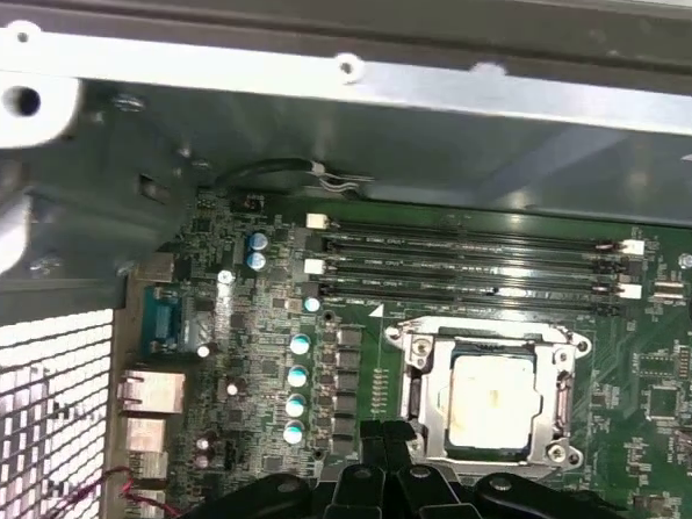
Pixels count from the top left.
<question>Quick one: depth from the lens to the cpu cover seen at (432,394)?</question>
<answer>It's 21.5 centimeters away.</answer>
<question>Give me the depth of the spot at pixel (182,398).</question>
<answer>The spot at pixel (182,398) sits about 19.0 centimeters away.</answer>
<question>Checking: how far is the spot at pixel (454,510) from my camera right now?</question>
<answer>The camera is 9.1 centimeters from the spot at pixel (454,510).</answer>
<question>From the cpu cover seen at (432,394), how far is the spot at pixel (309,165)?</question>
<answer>Roughly 12.0 centimeters in a straight line.</answer>
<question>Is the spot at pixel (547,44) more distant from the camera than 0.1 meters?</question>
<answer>No</answer>
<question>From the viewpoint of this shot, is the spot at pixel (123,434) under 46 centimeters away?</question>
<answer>Yes</answer>
